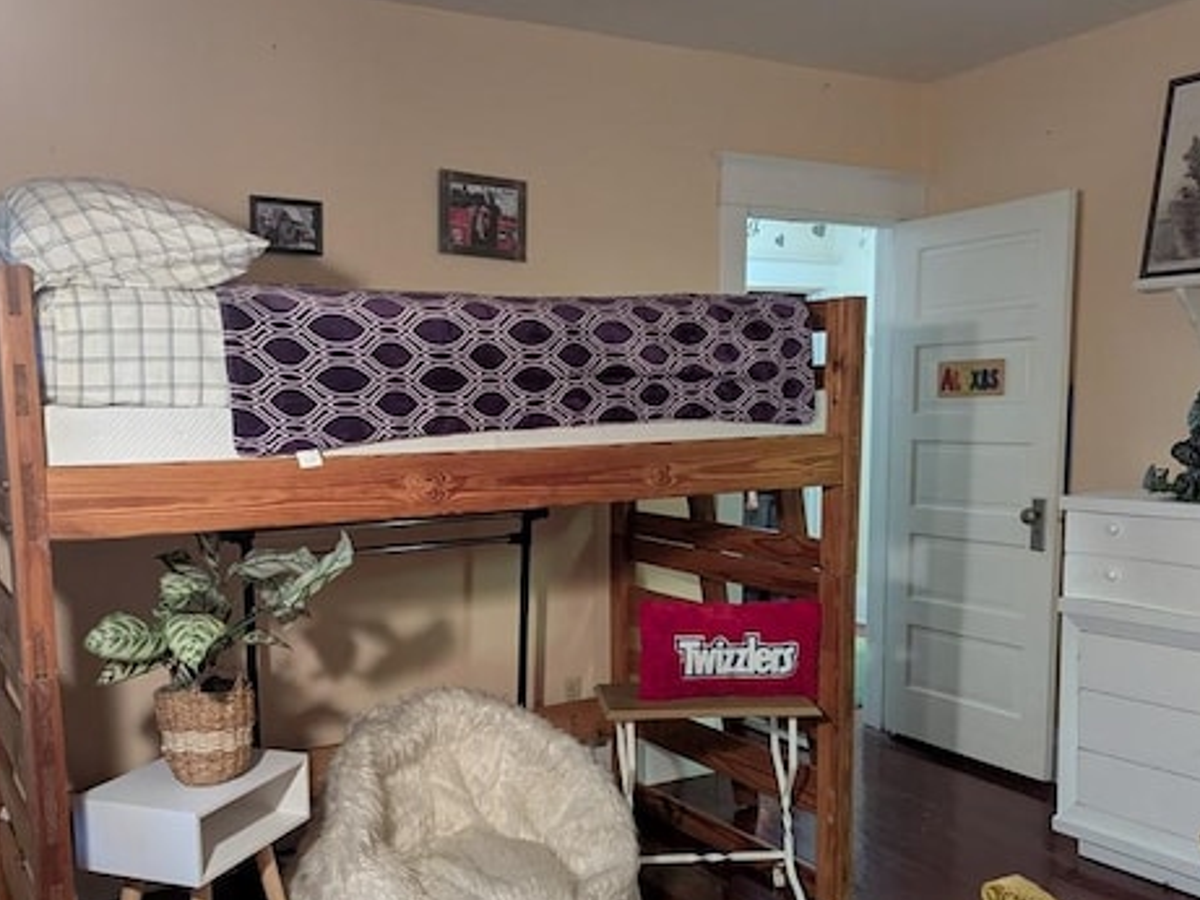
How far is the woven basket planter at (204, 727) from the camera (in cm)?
226.6
